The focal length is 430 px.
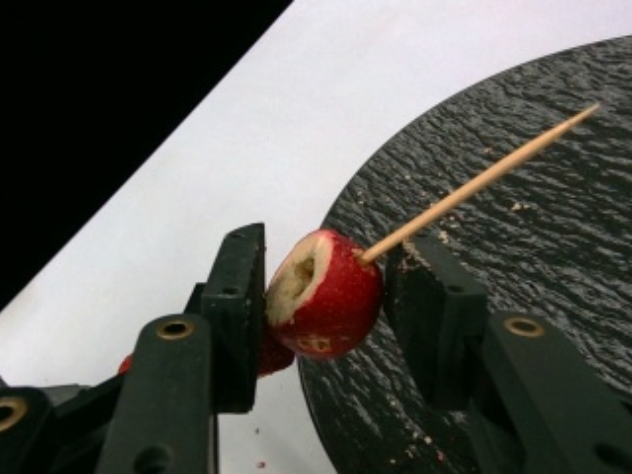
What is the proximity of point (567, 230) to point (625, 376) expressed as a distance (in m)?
0.054

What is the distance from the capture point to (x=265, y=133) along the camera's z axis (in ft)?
1.135

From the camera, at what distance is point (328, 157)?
11.07 inches

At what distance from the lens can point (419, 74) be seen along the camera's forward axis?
28.3 centimetres

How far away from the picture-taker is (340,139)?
0.286m

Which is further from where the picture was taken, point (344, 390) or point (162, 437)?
point (344, 390)

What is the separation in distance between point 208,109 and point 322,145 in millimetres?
203

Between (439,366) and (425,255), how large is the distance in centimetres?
2.2

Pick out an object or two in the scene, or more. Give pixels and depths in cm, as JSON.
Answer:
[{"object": "plate", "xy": [571, 245], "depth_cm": 15.4}]

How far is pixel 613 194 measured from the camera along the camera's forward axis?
6.18 inches

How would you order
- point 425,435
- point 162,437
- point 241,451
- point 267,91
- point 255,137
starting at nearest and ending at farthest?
point 162,437 → point 425,435 → point 241,451 → point 255,137 → point 267,91

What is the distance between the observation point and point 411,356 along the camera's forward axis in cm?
8.7

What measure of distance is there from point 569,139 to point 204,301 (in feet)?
0.547

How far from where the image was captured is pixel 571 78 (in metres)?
0.186

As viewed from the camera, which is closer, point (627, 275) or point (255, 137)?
point (627, 275)

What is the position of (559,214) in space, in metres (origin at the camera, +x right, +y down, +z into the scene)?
(0.091, -0.008, 0.163)

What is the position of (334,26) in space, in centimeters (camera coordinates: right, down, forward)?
(1.7, -19.7, 40.1)

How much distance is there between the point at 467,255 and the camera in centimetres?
17.3
